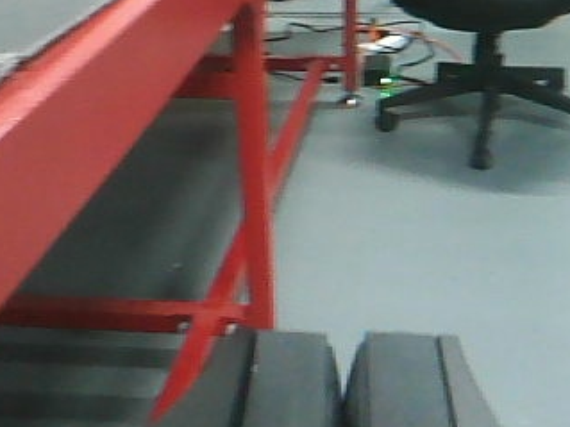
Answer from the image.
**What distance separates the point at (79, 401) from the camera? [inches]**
59.3 in.

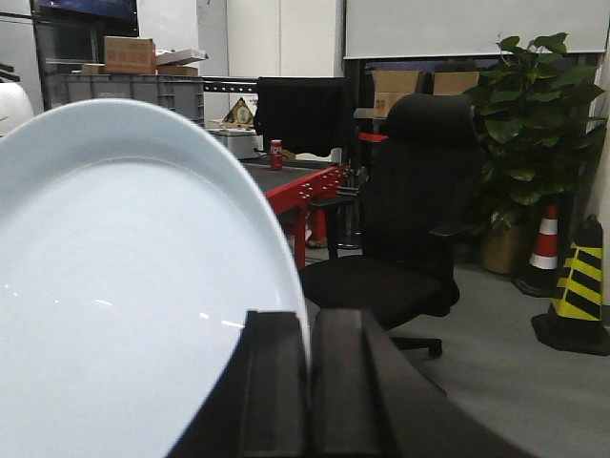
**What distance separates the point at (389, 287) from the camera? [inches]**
66.1 in.

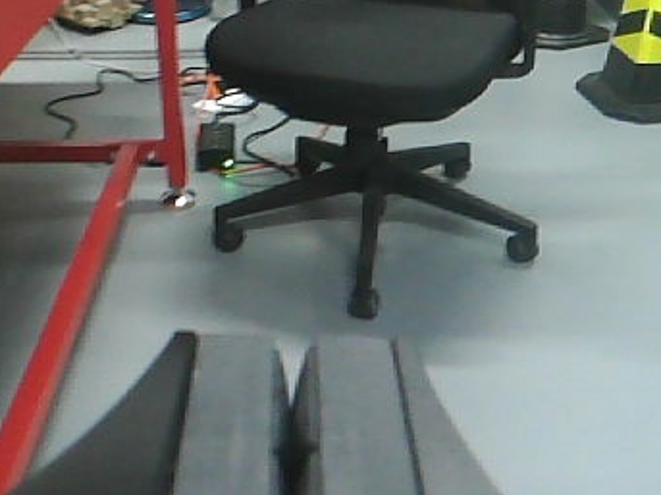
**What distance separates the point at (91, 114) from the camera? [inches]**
94.7 in.

